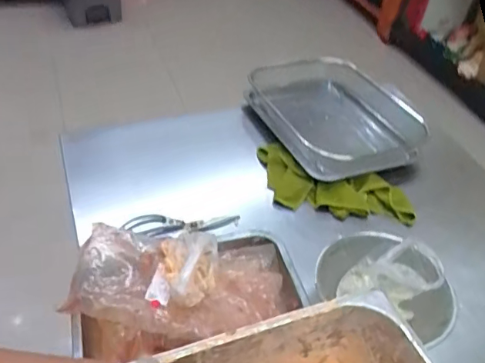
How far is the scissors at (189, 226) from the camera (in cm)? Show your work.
Edge pixels: (125, 222), (237, 222)
Physical size parallel to the image plane ≈ 18.8 cm
Apparent size = 237 - 125 = 112 px
Focal length ≈ 490 px
Depth = focal length × physical size / apparent size = 490 × 18.8 / 112 = 82.2 cm
